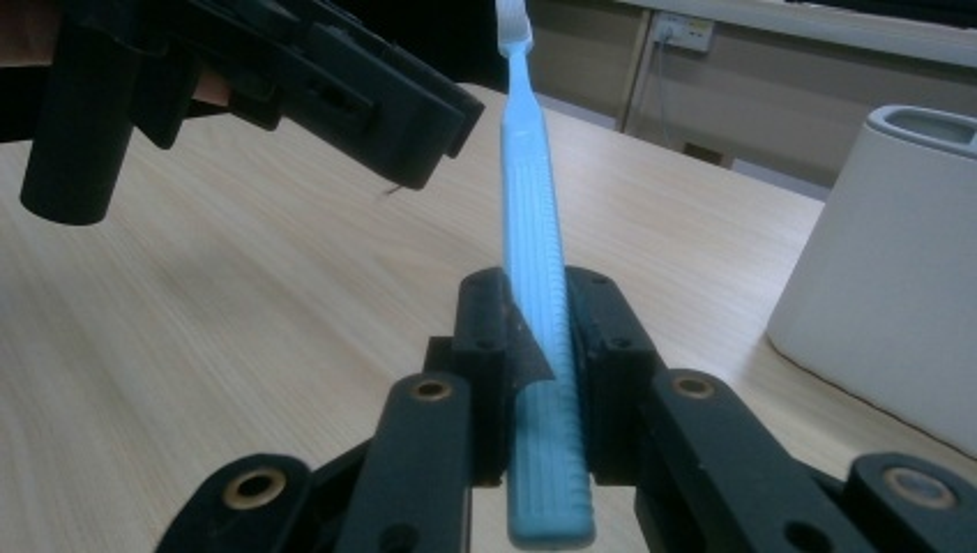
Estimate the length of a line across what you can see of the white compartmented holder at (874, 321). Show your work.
Real size ≈ 12.2 cm
Edge pixels: (872, 114), (872, 402)
Size in the image = 402 - 114 = 288 px
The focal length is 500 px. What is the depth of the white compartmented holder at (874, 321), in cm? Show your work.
Depth = focal length · real size / size in the image = 500 · 12.2 / 288 = 21.2 cm
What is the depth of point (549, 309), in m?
0.08
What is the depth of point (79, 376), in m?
0.19
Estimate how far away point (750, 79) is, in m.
1.39
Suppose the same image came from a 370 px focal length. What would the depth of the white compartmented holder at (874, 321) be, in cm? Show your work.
Depth = focal length · real size / size in the image = 370 · 12.2 / 288 = 15.7 cm
